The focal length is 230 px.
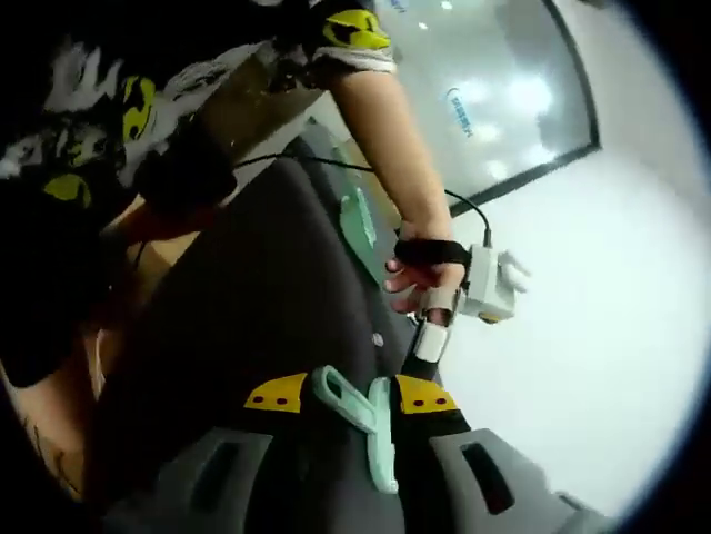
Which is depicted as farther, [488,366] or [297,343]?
[488,366]

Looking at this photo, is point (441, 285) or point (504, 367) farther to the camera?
point (504, 367)

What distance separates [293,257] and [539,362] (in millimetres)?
704

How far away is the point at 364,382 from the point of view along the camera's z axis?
191 millimetres

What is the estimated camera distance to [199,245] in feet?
0.383

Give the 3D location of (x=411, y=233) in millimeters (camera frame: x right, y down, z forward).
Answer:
(64, -38, 253)

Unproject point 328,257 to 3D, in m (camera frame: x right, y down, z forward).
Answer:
(-0.026, -0.010, 0.239)

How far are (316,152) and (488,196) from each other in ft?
3.299

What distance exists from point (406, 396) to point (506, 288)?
0.598 feet

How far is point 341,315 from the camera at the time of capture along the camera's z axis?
8.32 inches

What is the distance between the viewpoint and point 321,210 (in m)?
0.278

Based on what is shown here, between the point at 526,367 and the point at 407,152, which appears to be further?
the point at 526,367

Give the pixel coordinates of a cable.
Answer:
[271,156]

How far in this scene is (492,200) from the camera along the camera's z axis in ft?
3.351

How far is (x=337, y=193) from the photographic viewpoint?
37.9 cm

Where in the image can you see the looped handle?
(339, 398)

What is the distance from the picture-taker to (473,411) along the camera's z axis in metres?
0.499

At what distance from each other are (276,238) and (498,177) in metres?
1.232

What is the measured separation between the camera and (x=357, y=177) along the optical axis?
683 mm
